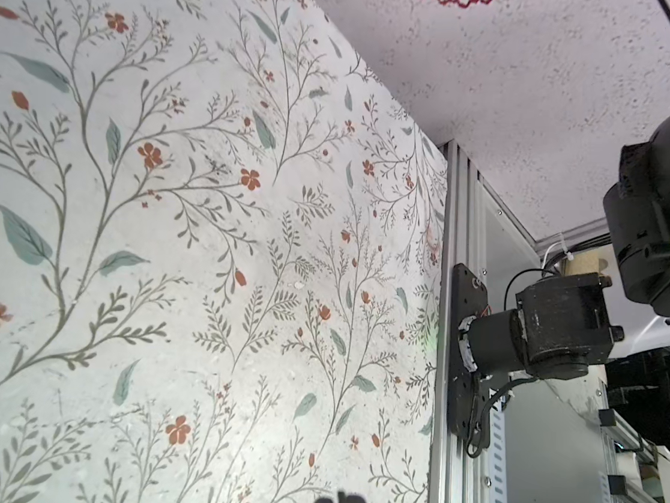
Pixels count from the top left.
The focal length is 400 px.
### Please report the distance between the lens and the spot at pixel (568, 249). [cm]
About 75 centimeters.

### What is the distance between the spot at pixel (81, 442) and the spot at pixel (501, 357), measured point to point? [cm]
37 centimeters or so.

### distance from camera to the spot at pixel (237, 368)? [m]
The spot at pixel (237, 368) sits about 0.26 meters away.

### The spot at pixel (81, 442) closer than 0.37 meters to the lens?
yes

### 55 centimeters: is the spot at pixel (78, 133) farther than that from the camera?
no

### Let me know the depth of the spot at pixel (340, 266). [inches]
That's 14 inches.

